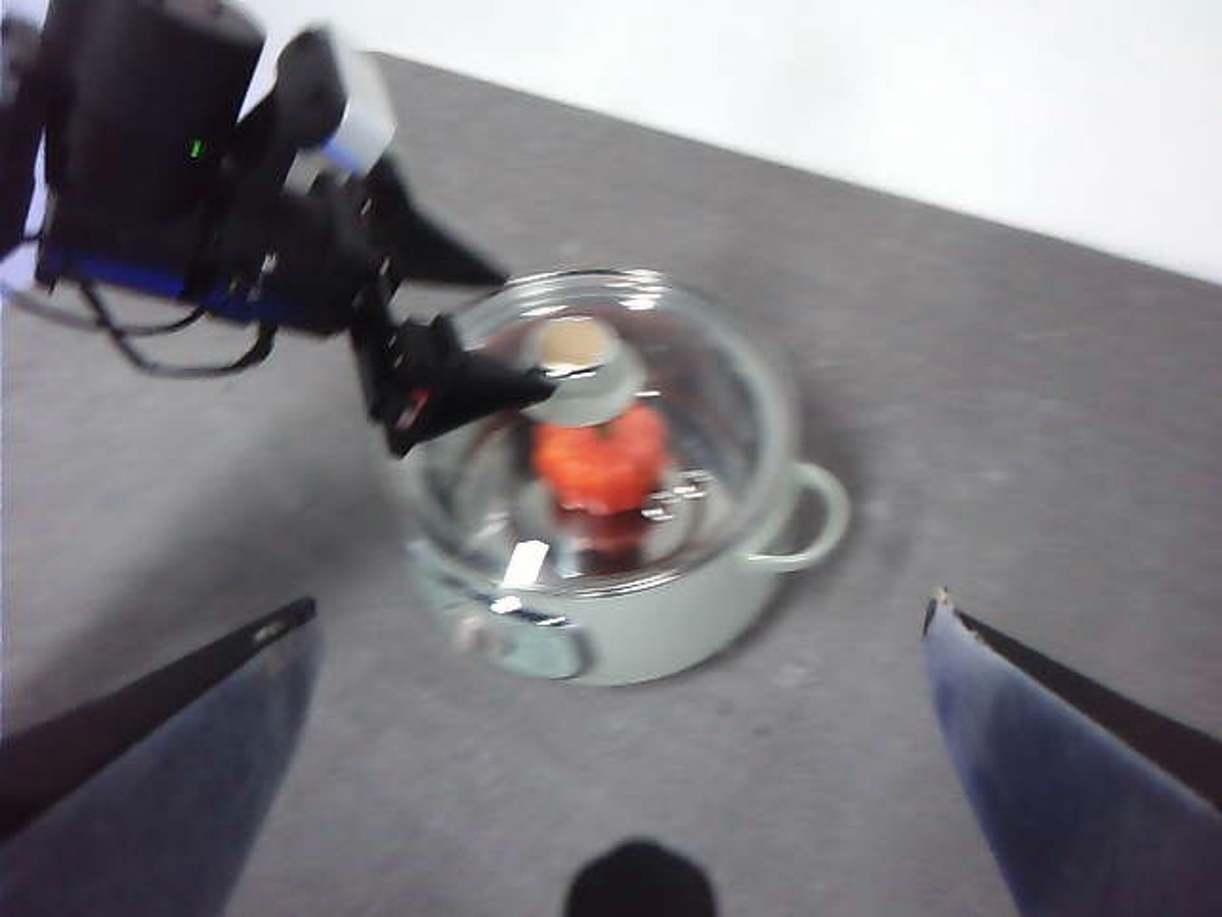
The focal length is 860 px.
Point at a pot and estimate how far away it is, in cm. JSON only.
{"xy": [587, 593], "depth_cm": 43.2}
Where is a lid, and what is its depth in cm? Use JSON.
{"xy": [600, 491], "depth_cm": 53.3}
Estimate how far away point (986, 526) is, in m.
0.599
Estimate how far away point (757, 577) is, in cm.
48.8
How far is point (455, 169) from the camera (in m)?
0.873
